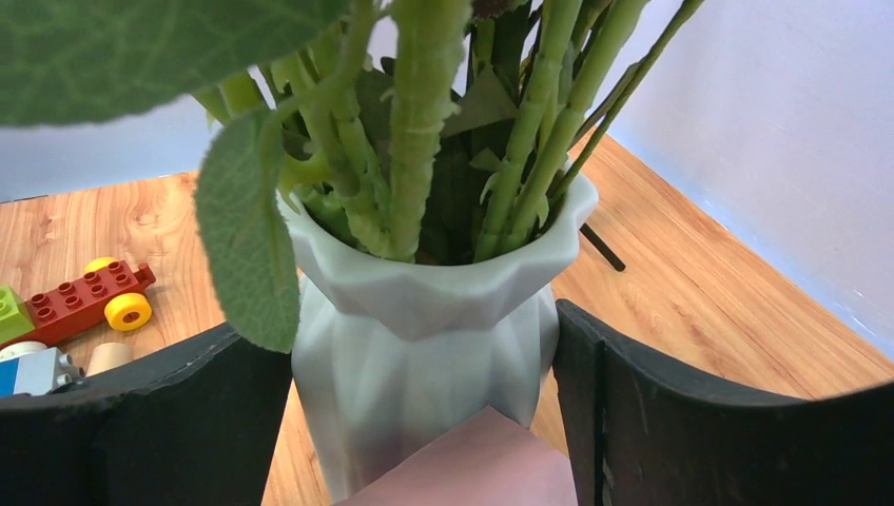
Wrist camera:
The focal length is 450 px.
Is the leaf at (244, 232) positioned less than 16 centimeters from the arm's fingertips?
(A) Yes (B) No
(A)
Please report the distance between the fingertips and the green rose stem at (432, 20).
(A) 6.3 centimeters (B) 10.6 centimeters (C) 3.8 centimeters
(B)
